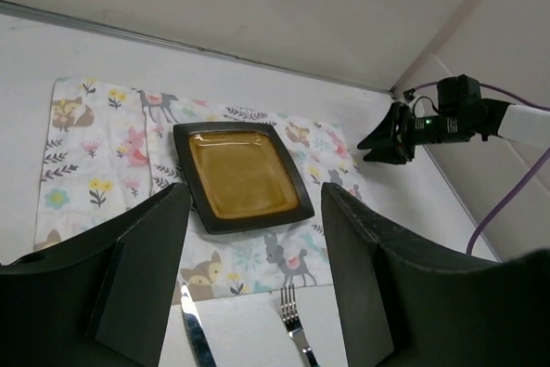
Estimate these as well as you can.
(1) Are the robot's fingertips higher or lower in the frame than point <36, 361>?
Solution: In the frame, the robot's fingertips appear higher than point <36, 361>.
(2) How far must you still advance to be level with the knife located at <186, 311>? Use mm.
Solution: Approximately 35 millimeters.
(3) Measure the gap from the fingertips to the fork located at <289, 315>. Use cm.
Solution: About 38.0 centimeters straight-line.
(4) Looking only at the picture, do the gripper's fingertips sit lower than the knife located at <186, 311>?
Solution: No.
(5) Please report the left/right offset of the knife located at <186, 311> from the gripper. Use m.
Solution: Around 0.086 meters left.
